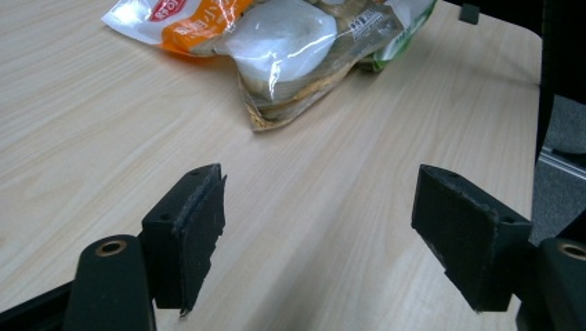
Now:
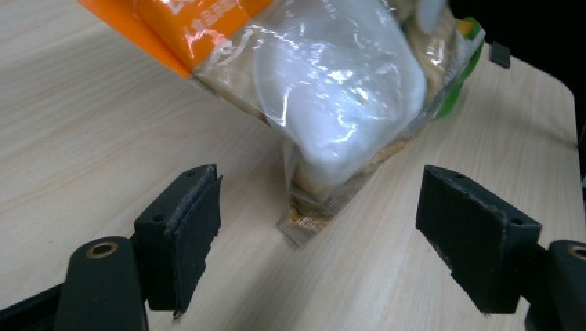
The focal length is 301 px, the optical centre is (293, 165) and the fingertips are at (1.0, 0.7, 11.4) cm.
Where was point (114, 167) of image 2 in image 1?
[134, 118]
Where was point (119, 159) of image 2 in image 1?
[137, 113]
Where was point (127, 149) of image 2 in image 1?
[143, 106]
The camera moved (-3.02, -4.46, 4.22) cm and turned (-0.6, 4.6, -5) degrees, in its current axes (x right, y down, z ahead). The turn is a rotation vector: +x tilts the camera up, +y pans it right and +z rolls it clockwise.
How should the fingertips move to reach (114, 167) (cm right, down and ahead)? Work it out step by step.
Match in image 1: (134, 118)
Lens distortion: small
Without the rotation = (134, 118) rotated by (0.6, -4.6, 5) degrees = (107, 97)
Shift in y = 97 - 167 = -70 px
Pixels from centre = 97 - 165 = -68 px
Depth = (focal length * move down - pixels from centre * move ahead) / shift = (301 * (-4.46) - (-68) * 4.22) / (-70) = (-1342.46 - (-286.96)) / (-70) = -1055.5 / (-70) = 15.1 cm
Right of the camera = (x - centre x) * depth / focal length = (114 - 293) * 15.1 / 301 = -9.0 cm
Down from the camera = (y - centre y) * depth / focal length = (167 - 165) * 15.1 / 301 = 0.1 cm
From the fingertips = (right, down, depth) - fingertips = (-9.0, 0.1, 15.1) - (1.0, 0.7, 11.4) = (-10.0, -0.6, 3.7) cm
Would closing now pinch that exact spot? no
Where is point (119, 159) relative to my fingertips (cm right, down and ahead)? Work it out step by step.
Match in image 1: (137, 113)
Lens distortion: small
Without the rotation = (137, 113) rotated by (0.6, -4.6, 5) degrees = (110, 92)
Shift in y = 92 - 159 = -67 px
Pixels from centre = 92 - 165 = -73 px
Depth = (focal length * move down - pixels from centre * move ahead) / shift = (301 * (-4.46) - (-73) * 4.22) / (-67) = (-1342.46 - (-308.06)) / (-67) = -1034.4 / (-67) = 15.4 cm
Right of the camera = (x - centre x) * depth / focal length = (119 - 293) * 15.4 / 301 = -8.9 cm
Down from the camera = (y - centre y) * depth / focal length = (159 - 165) * 15.4 / 301 = -0.3 cm
From the fingertips = (right, down, depth) - fingertips = (-8.9, -0.3, 15.4) - (1.0, 0.7, 11.4) = (-9.9, -1.0, 4.0) cm
Would closing now pinch that exact spot? no
